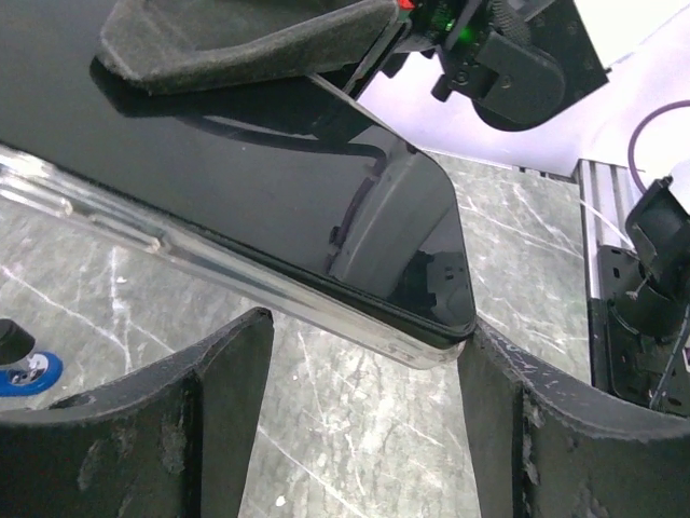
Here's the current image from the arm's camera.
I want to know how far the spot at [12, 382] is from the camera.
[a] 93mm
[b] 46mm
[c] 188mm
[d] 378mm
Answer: d
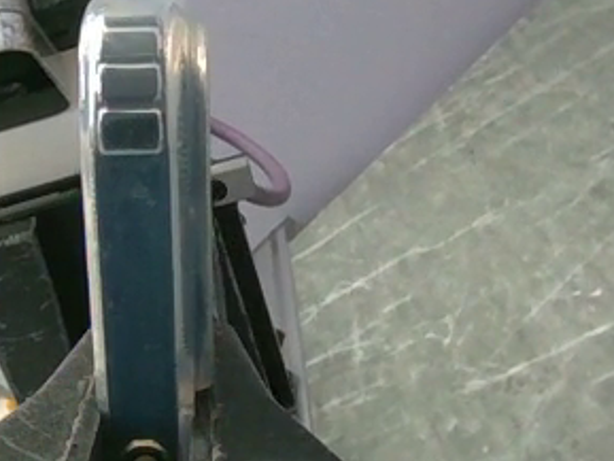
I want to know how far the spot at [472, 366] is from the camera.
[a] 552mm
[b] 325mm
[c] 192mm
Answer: a
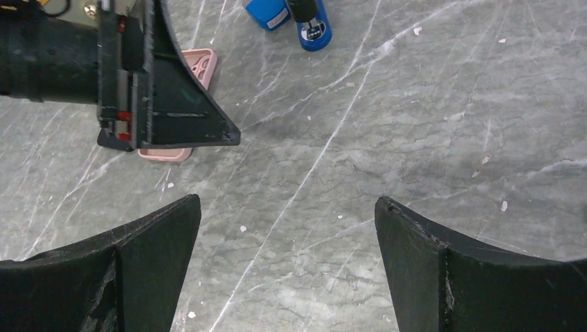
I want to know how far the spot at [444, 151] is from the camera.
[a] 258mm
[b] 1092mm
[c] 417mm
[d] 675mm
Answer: a
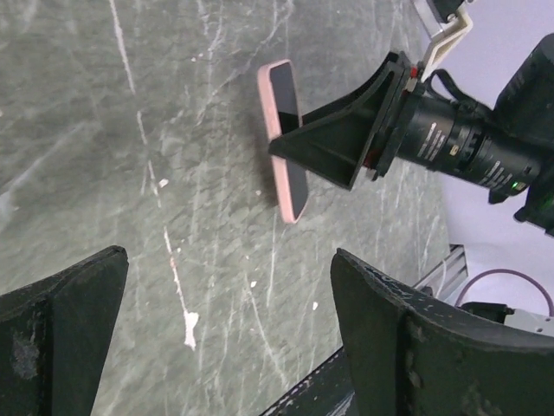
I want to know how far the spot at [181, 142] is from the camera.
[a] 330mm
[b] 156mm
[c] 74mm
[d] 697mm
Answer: a
